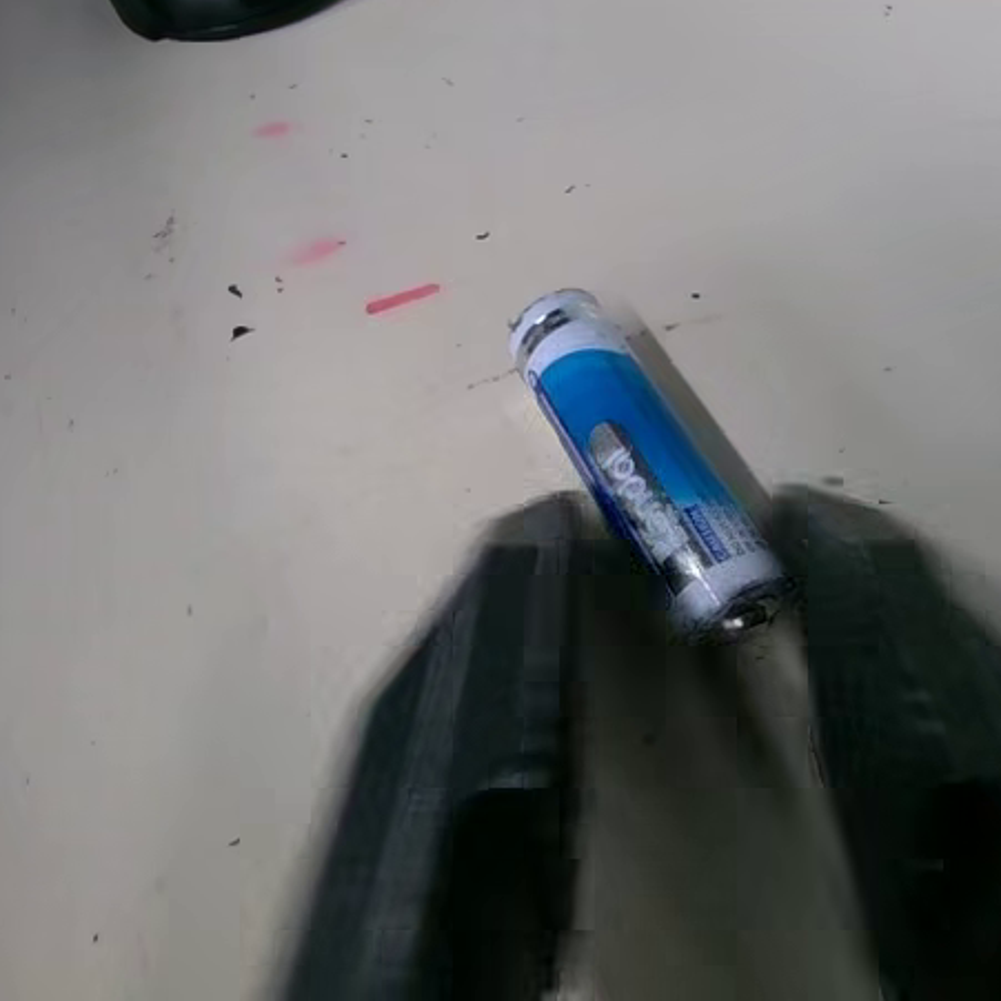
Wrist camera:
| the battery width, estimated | 1.2 centimeters |
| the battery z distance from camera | 9.2 centimeters |
